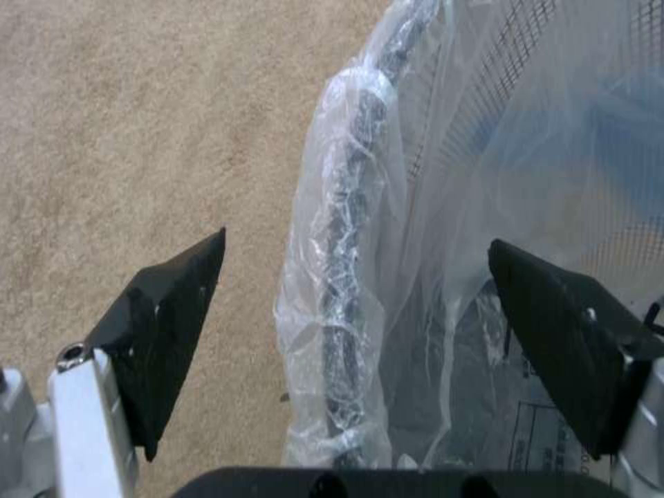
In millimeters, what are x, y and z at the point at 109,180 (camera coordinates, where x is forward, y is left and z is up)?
(379, 261, 63)

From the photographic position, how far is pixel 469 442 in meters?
0.288

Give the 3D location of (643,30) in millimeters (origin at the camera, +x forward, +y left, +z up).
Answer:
(134, -124, 67)

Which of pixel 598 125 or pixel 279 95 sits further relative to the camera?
pixel 279 95

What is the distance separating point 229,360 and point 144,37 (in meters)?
0.348

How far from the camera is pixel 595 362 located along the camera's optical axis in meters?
0.081

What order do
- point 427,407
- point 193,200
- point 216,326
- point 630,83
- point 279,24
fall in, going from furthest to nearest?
1. point 279,24
2. point 193,200
3. point 216,326
4. point 427,407
5. point 630,83

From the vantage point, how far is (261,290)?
33.7 cm

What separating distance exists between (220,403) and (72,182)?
0.268 m

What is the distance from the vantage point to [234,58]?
41.4cm

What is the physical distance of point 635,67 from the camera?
5.64 inches

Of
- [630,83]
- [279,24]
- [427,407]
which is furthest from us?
[279,24]

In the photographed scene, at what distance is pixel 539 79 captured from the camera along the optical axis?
0.487 feet

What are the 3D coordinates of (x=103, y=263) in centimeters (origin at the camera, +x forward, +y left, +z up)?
(35.3, 24.9, -0.8)

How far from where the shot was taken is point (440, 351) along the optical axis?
0.987 feet

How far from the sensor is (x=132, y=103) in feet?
1.334

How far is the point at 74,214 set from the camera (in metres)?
0.369

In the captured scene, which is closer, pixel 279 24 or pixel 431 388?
pixel 431 388

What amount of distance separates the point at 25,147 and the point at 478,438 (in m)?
0.557

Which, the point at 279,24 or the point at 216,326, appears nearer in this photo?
the point at 216,326

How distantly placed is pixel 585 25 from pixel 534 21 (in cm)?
2.1

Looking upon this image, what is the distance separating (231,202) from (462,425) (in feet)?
0.930

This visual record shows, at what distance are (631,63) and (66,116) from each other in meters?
0.536
